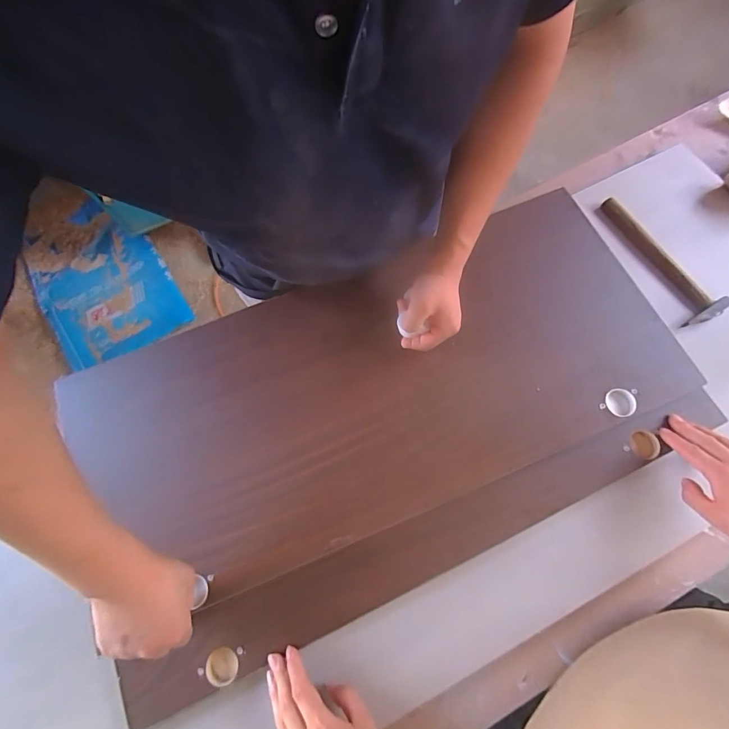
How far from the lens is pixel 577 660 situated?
0.45 metres

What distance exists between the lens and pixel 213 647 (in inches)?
17.55

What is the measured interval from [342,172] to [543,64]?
0.771 ft

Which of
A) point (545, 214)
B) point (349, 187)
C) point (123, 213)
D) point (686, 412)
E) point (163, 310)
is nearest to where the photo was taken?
point (349, 187)

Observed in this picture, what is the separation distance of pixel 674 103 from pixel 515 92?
212.9 centimetres

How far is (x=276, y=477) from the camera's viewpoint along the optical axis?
502mm

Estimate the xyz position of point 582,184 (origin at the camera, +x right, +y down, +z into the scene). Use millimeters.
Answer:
(389, -321, 691)

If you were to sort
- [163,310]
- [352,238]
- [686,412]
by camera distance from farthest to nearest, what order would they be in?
[163,310]
[686,412]
[352,238]

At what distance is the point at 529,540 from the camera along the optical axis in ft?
1.62

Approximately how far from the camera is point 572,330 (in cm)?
54.6

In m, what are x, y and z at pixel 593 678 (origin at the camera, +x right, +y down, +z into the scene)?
(0.243, 0.332, 0.410)

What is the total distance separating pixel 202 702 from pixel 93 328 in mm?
1415

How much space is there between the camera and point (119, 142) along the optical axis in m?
0.21

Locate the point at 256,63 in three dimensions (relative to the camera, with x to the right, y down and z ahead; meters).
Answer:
(-0.054, -0.150, 0.193)

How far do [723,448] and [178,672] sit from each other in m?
0.68

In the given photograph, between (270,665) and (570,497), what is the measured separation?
0.40 metres

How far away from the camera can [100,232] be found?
1511 millimetres

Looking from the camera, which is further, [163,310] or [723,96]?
[163,310]

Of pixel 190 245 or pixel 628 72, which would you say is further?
pixel 628 72

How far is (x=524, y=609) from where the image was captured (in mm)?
457

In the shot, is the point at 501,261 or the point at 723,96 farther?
the point at 723,96

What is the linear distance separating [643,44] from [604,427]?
222.7 cm

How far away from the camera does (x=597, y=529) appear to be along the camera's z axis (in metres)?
0.49
